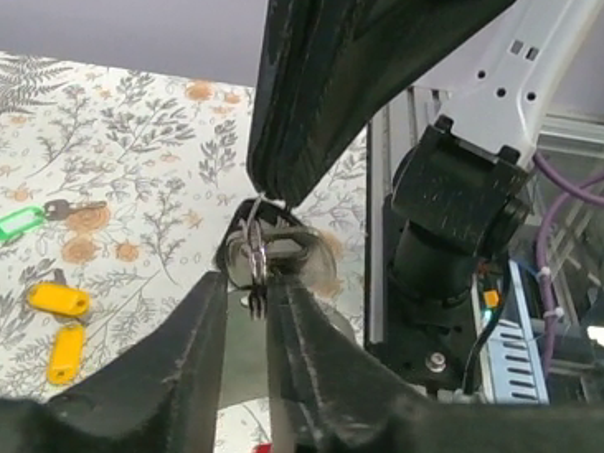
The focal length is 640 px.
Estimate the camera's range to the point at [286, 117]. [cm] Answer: around 12.4 cm
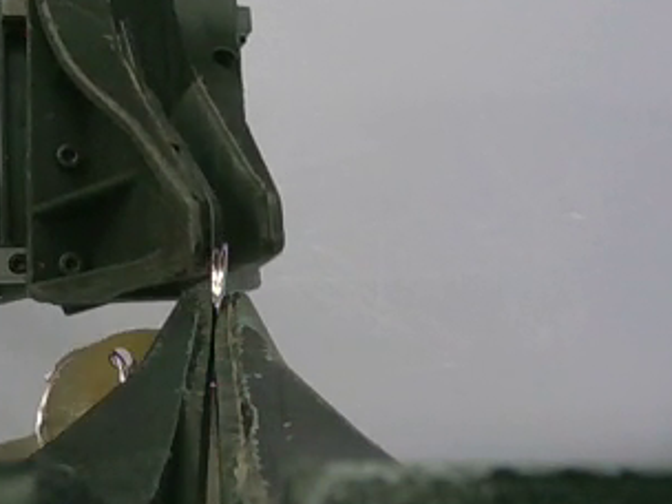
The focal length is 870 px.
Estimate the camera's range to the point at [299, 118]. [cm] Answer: around 80.2 cm
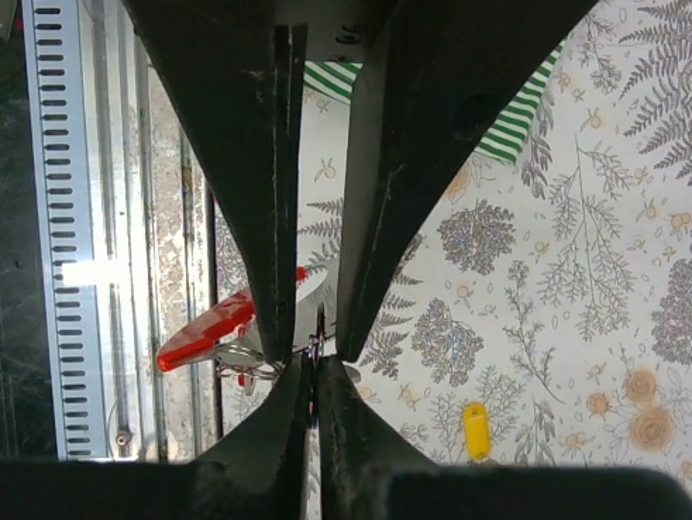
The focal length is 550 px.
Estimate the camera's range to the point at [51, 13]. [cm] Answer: around 40.3 cm
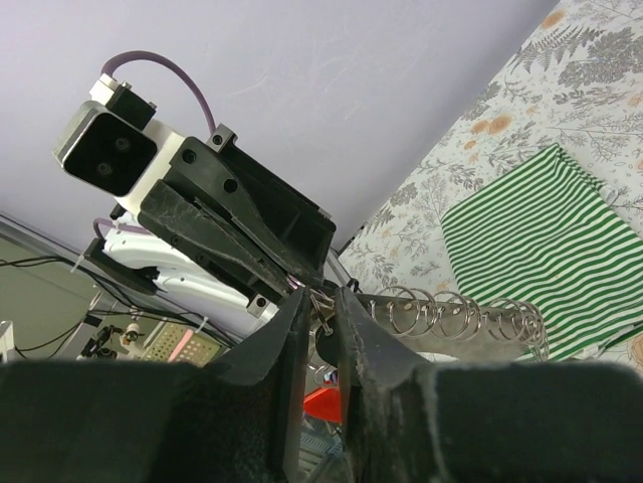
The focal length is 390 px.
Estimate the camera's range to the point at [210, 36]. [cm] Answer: around 64.0 cm
